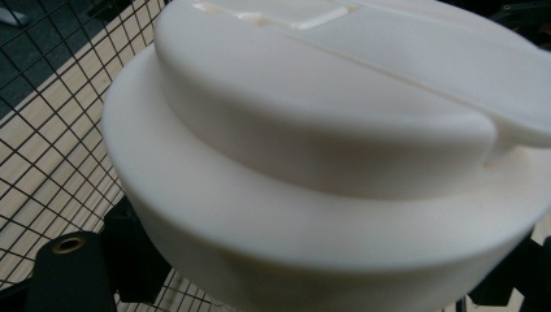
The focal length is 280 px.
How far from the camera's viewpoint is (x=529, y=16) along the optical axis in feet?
0.912

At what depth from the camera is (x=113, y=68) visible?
323mm

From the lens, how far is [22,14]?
1290 mm

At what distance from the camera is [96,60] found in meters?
0.330

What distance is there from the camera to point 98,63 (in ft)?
1.079

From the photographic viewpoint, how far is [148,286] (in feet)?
0.252
